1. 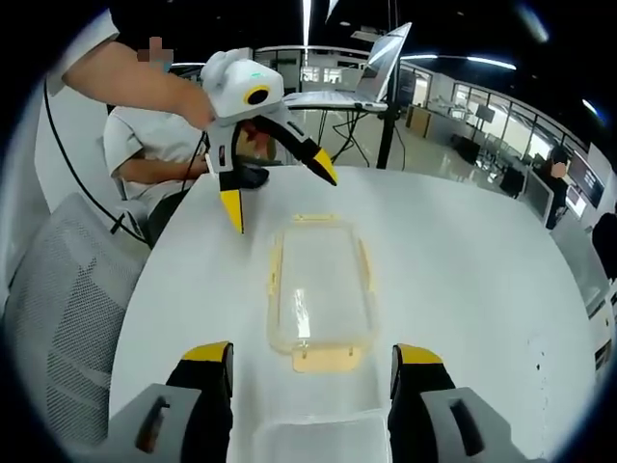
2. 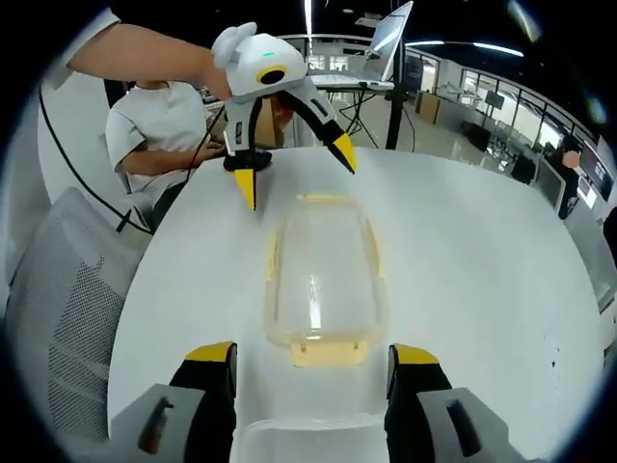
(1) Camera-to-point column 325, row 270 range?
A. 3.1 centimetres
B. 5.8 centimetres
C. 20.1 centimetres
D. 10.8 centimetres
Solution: C
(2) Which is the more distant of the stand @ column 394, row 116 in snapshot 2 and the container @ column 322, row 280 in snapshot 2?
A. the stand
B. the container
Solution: A
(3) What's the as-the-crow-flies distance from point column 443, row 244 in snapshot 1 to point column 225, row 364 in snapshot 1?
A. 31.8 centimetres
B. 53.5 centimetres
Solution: A
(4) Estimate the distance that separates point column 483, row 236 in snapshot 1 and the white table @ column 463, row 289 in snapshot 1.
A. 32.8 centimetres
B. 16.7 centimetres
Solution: B
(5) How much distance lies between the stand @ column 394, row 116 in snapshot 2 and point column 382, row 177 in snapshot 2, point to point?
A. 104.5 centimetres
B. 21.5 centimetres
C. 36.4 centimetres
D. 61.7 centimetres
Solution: C
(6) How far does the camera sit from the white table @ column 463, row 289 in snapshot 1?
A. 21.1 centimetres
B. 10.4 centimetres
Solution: A
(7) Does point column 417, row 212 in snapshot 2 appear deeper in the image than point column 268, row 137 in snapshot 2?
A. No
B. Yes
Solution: A
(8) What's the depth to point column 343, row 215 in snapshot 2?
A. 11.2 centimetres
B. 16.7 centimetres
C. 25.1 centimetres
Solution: C
